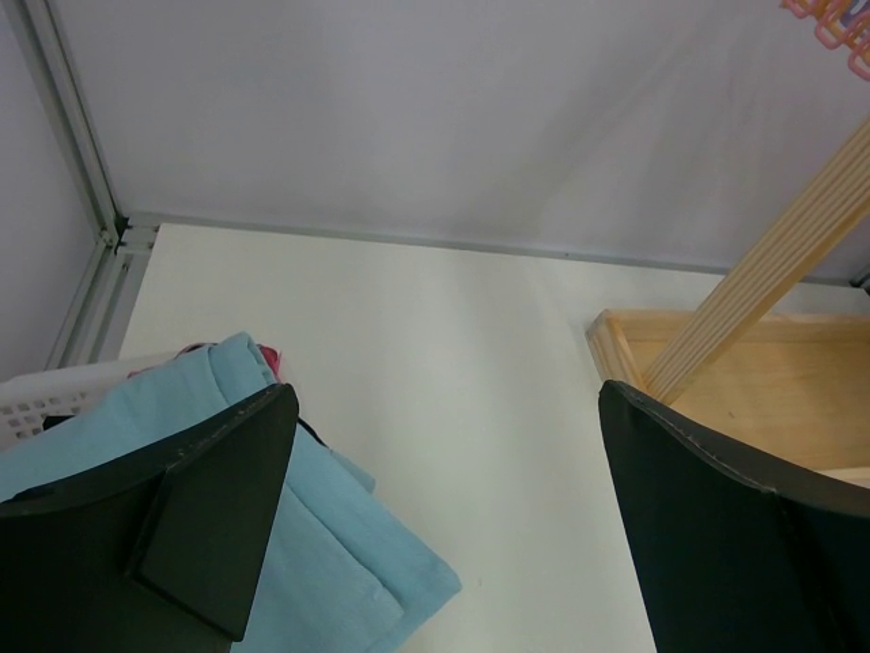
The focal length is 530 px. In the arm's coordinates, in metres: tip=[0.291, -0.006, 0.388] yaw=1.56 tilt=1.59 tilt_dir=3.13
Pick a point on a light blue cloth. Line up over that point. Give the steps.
Light blue cloth: at (341, 558)
Spot straight below the gripper: (374, 589)
Offset right in the image ≈ -0.020 m
Offset up in the image ≈ 0.014 m
Image right, in the arm's axes = (cos(yaw), sin(yaw)) = (cos(1.56), sin(1.56)) = (0.011, 1.000)
Image up, in the arm's axes = (-sin(yaw), cos(yaw)) = (-1.000, 0.011)
Move = offset right × image right + offset up × image up = -0.020 × (0.011, 1.000) + 0.014 × (-1.000, 0.011) = (-0.014, -0.020) m
Target = tip + move = (0.291, -0.006) + (-0.014, -0.020) = (0.277, -0.026) m
Length of the move = √((-0.014)² + (-0.020)²) = 0.024 m
Lined up to begin with (within 0.02 m)? 0.024 ≥ 0.02, so no
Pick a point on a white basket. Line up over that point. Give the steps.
White basket: at (42, 403)
Spot straight below the gripper: (374, 589)
Offset right in the image ≈ -0.262 m
Offset up in the image ≈ 0.138 m
Image right, in the arm's axes = (cos(yaw), sin(yaw)) = (cos(1.56), sin(1.56)) = (0.011, 1.000)
Image up, in the arm's axes = (-sin(yaw), cos(yaw)) = (-1.000, 0.011)
Move = offset right × image right + offset up × image up = -0.262 × (0.011, 1.000) + 0.138 × (-1.000, 0.011) = (-0.141, -0.260) m
Target = tip + move = (0.291, -0.006) + (-0.141, -0.260) = (0.150, -0.266) m
Length of the move = √((-0.141)² + (-0.260)²) = 0.296 m
Lined up to begin with (within 0.02 m)? 0.296 ≥ 0.02, so no
